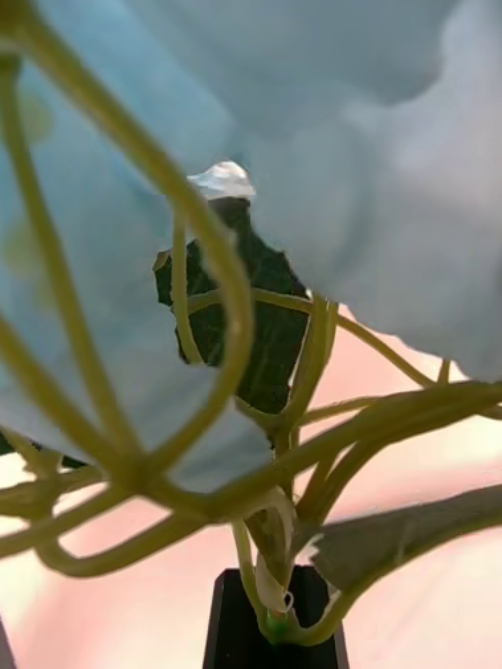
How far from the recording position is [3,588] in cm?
56.2

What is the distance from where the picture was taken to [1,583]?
1.859ft

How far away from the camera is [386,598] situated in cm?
33.1

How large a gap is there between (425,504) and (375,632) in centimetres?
8.6

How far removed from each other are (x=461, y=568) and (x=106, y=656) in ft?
1.04

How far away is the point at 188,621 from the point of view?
16.23 inches

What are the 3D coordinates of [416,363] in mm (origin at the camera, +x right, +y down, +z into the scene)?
(118, 21, 367)

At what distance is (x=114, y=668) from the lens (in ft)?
1.45

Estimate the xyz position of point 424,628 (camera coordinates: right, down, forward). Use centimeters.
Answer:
(10.5, 17.8, 31.3)

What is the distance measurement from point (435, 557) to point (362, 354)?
147 mm

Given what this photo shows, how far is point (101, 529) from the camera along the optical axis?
19.60 inches

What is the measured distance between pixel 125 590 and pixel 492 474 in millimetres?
327

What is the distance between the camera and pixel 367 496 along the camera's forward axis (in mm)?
359

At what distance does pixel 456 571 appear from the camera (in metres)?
0.31

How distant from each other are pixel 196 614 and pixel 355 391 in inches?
8.45

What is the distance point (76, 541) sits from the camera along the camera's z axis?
51.1 cm

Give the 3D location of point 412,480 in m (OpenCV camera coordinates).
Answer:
(0.107, 0.097, 0.344)
